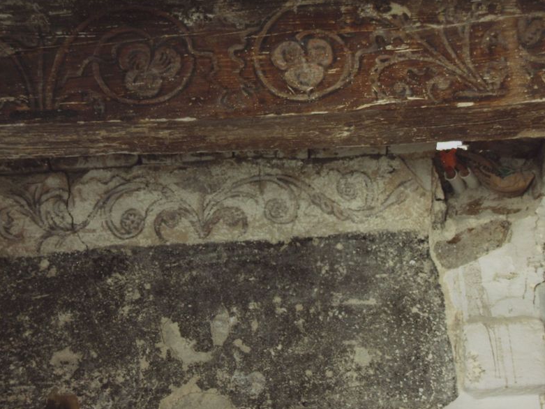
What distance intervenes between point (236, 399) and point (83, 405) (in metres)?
0.49

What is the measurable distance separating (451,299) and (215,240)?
0.82m

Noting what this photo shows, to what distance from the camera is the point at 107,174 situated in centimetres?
220

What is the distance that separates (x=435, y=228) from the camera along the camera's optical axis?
2122 mm

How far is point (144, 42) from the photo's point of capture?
149cm

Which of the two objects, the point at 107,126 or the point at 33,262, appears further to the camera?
the point at 33,262

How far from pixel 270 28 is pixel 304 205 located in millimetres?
831

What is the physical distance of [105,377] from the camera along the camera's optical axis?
6.77ft

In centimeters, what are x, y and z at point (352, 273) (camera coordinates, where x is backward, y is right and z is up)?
(-214, 28, -24)

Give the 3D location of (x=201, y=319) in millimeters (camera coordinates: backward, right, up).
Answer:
(-2116, -237, -383)

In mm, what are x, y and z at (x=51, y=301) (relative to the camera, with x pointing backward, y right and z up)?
(-2143, -736, -322)

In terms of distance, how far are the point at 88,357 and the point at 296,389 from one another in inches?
27.0

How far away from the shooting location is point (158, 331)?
2104 mm

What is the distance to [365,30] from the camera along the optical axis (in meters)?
1.47

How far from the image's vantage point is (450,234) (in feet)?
6.90

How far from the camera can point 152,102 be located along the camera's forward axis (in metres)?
1.49

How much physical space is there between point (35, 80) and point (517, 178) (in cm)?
149

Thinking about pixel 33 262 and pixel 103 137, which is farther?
pixel 33 262

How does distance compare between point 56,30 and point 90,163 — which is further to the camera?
point 90,163

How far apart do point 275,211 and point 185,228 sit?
32 centimetres

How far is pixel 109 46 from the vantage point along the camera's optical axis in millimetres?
1490
